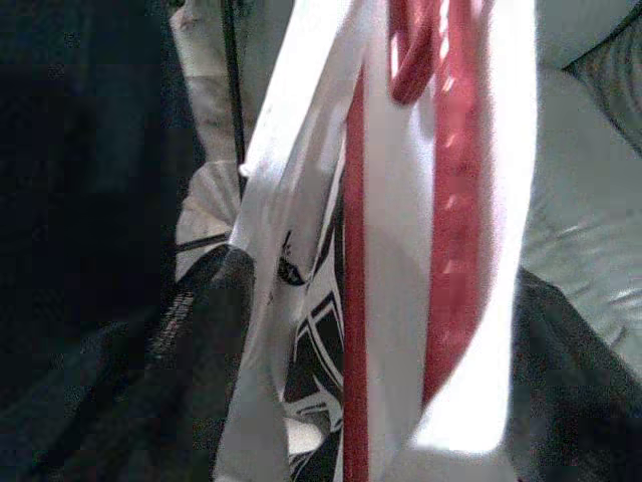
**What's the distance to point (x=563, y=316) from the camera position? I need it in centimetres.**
6.8 cm.

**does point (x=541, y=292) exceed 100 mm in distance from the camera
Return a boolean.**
False

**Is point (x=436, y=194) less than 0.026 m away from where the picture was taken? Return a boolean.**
False

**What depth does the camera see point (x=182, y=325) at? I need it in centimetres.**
6.6 cm.

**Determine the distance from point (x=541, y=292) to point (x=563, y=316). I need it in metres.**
0.006 m.

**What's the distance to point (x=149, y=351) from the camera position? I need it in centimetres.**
6.1 cm.

